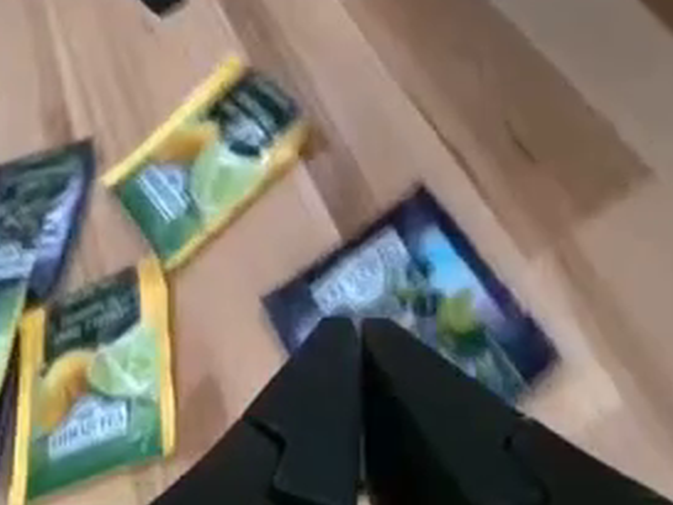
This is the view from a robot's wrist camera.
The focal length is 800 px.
Checking the point at 592,385 against the point at 390,365, the farther from the camera turns out to be the point at 592,385.
The point at 592,385 lies at a distance from the point at 284,124 of about 147 millimetres.
From where the picture was taken, the point at 553,360 is about 214 millimetres away.
The point at 284,124 appears at a camera distance of 298 millimetres.
Of the point at 518,422 and the point at 390,338, the more remote from the camera is the point at 390,338.
The distance between the lens and the point at 546,301 is 224 millimetres.
The point at 518,422 and the point at 390,365 sit about 18 millimetres from each other.
